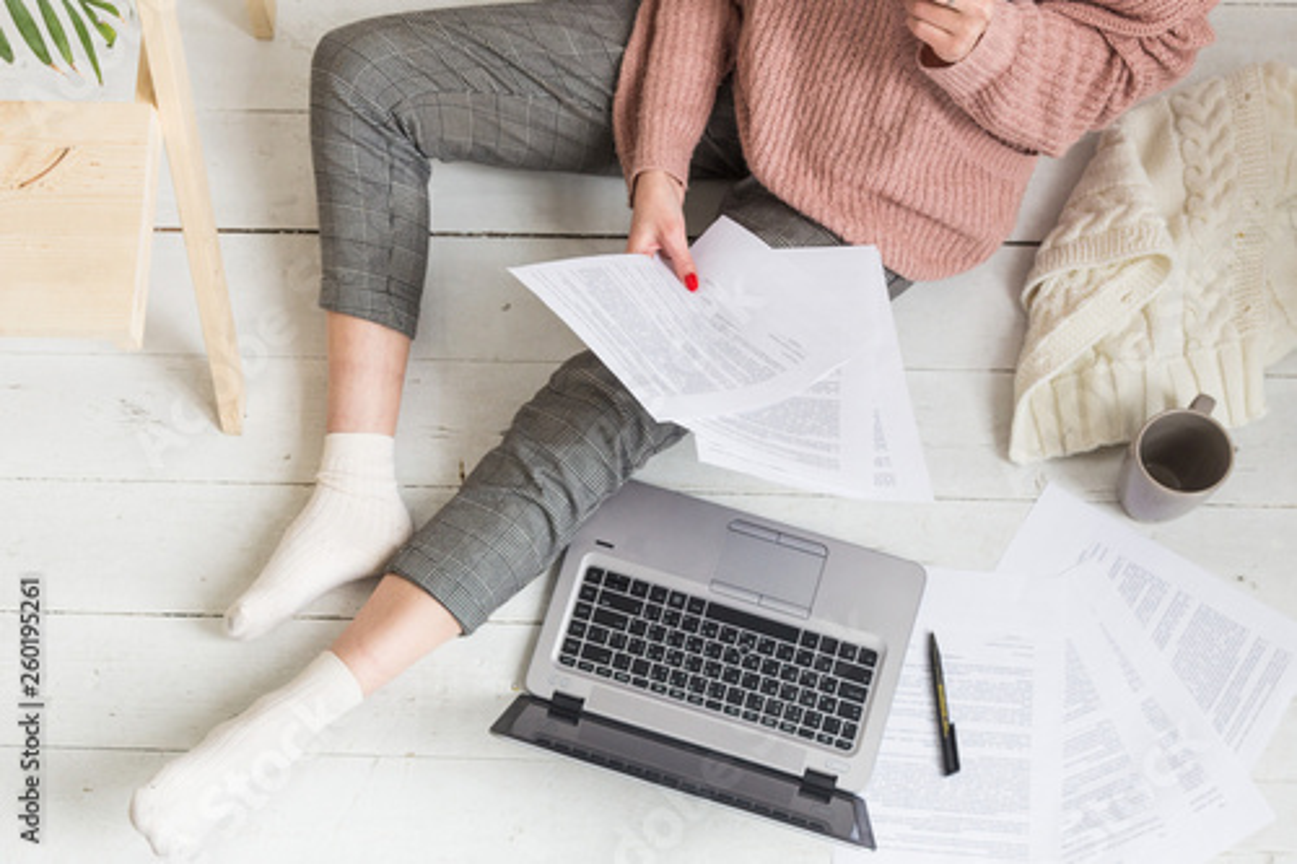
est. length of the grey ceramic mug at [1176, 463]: 0.14m
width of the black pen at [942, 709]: 0.01m
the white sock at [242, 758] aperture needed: 0.08m
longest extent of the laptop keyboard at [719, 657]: 0.29m
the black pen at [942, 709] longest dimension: 0.13m
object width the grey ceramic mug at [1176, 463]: 0.09m
